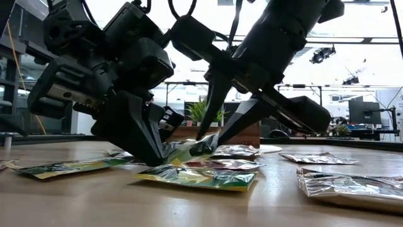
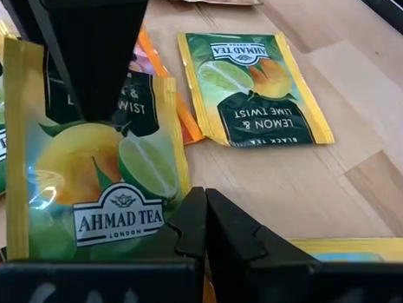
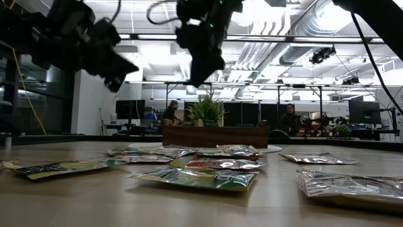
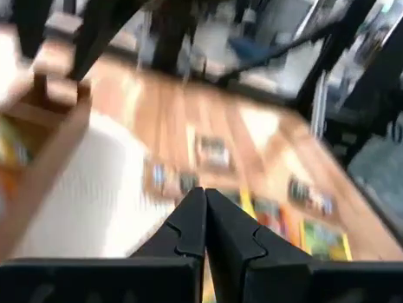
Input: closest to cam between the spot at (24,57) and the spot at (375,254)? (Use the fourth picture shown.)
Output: spot at (24,57)
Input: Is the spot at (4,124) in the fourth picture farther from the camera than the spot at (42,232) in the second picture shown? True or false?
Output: true
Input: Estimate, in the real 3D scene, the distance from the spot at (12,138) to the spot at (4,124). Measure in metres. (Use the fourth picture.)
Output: 0.018
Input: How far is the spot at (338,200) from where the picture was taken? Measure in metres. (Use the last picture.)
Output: 0.465
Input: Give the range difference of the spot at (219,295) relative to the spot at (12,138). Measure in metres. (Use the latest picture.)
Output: -0.171
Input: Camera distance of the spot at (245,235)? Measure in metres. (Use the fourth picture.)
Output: 0.069
